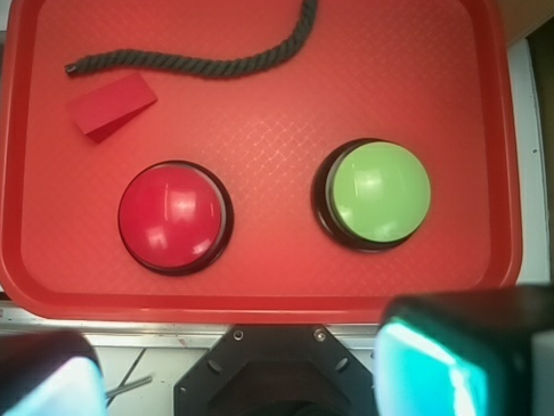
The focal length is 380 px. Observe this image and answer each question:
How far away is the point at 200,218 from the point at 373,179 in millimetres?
126

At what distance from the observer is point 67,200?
0.925 ft

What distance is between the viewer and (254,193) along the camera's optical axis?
0.977 ft

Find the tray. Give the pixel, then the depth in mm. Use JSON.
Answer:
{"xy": [262, 293], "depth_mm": 290}

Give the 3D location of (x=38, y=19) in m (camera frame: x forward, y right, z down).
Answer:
(0.293, -0.200, -0.160)

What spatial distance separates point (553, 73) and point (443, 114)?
108mm

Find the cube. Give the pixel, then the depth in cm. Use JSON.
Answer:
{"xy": [111, 105], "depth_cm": 28.6}

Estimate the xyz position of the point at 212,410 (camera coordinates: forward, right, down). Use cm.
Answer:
(23.6, -4.1, 13.2)

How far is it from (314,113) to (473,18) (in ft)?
0.558

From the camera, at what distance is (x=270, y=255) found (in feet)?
0.964

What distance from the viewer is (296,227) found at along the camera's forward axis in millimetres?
298

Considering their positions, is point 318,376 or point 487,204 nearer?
point 318,376

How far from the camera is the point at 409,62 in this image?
32.3 cm

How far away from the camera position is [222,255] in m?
0.290

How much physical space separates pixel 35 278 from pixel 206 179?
156mm

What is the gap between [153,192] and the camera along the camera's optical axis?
0.262 meters

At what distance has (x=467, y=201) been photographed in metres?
0.315

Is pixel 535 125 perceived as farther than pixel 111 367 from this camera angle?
Yes

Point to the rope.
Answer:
(205, 67)

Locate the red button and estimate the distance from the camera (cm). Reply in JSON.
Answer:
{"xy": [173, 213], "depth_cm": 26.2}
